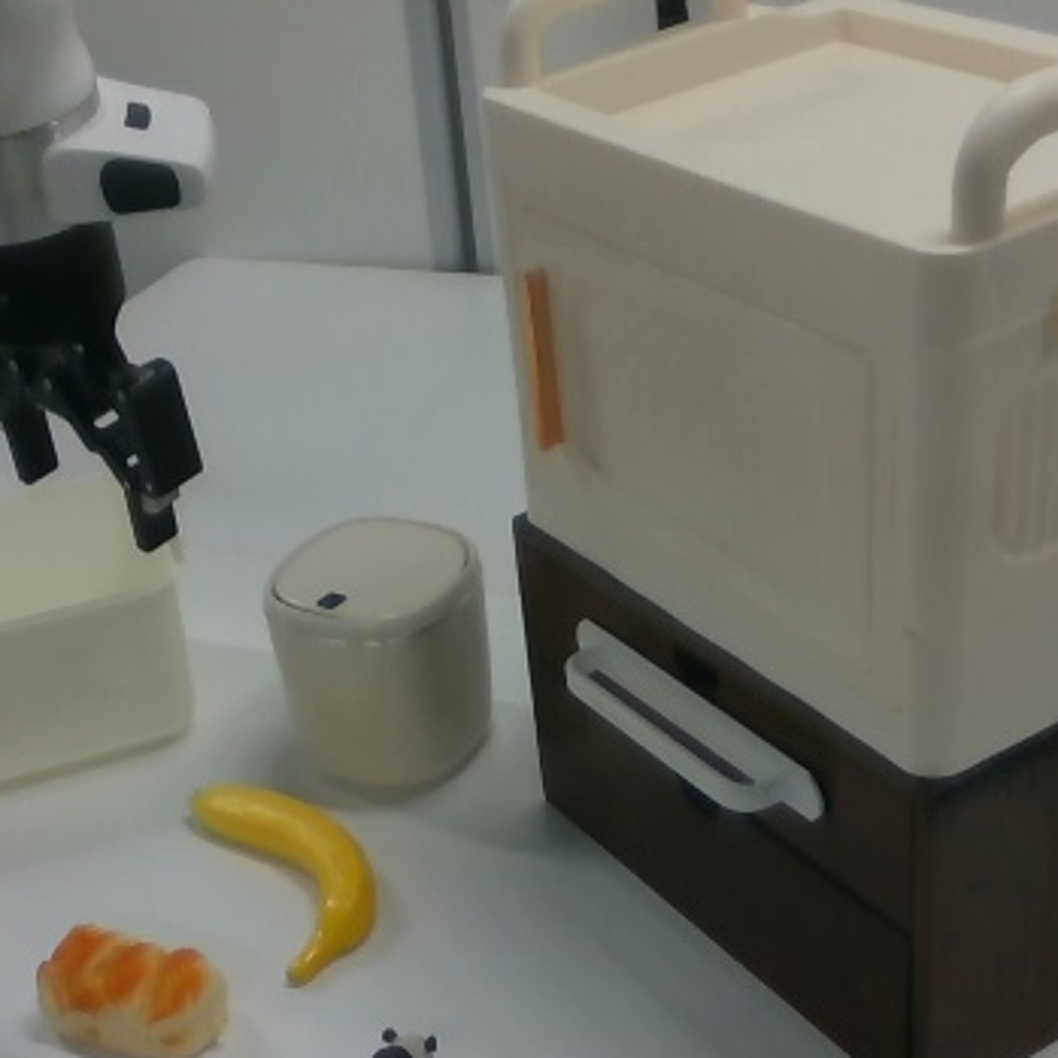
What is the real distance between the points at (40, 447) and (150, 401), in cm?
13.5
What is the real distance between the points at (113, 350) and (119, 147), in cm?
10.3
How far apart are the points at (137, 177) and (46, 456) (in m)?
0.209
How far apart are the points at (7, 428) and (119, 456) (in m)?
0.094
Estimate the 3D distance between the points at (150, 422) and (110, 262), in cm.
7.2
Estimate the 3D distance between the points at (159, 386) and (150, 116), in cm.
11.5
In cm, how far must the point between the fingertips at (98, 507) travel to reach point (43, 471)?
4.4
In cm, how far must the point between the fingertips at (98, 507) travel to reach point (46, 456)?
4.6
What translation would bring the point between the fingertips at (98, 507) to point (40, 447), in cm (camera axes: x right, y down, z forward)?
-3.2, -3.2, 1.5
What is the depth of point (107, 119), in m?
0.765
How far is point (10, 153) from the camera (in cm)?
74.2
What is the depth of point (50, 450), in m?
0.934
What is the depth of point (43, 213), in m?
0.763
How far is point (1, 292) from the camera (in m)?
0.790
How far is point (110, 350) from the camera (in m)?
0.827
